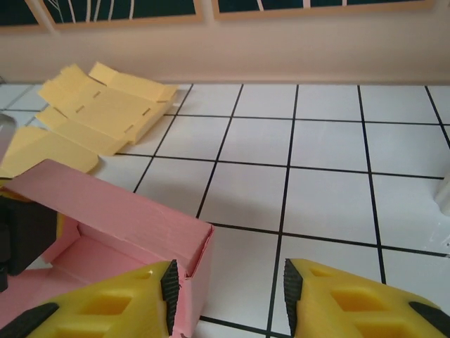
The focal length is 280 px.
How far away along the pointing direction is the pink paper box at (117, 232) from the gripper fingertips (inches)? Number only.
2.7

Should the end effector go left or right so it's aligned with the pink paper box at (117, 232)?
left

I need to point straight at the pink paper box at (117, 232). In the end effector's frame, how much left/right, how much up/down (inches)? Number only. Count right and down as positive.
(-2.7, 1.5)

